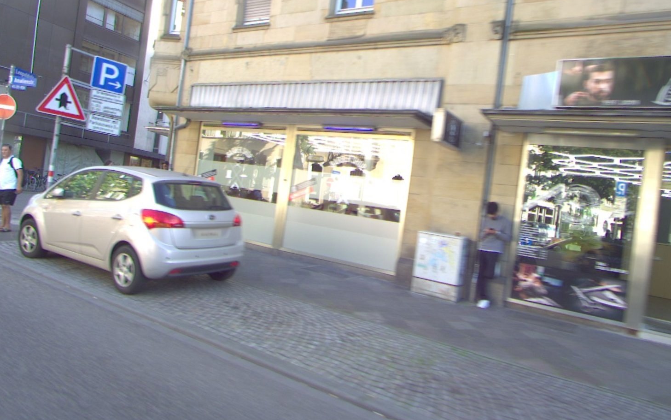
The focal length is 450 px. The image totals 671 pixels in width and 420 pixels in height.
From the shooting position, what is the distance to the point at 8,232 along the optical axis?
31.0 feet

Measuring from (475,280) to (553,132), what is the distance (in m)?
2.62

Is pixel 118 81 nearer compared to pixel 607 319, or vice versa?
pixel 607 319

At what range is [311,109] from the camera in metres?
9.76

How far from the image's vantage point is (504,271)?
748 cm

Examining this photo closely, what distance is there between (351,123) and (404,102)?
44.0 inches

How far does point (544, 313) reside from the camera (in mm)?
7093

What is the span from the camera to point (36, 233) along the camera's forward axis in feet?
24.4

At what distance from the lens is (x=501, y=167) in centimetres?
758

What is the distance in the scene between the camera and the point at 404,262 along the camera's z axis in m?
8.41

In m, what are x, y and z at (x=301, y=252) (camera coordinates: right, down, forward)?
(-0.71, 0.87, 9.81)

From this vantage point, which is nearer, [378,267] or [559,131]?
[559,131]

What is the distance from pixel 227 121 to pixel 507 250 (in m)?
7.10

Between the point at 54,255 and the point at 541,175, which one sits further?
the point at 541,175

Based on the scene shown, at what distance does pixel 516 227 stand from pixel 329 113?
3817mm

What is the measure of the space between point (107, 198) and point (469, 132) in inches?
229

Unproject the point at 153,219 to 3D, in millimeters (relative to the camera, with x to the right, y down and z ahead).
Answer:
(-2348, 114, 5995)

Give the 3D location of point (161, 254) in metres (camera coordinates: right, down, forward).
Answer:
(-2.19, 0.54, 5.87)

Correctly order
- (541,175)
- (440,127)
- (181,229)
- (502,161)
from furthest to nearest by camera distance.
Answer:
(541,175) > (502,161) > (440,127) > (181,229)

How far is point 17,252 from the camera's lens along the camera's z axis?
774cm

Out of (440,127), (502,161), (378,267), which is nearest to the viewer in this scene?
(440,127)

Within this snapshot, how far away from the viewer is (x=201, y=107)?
11609 millimetres

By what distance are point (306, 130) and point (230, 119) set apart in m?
1.98
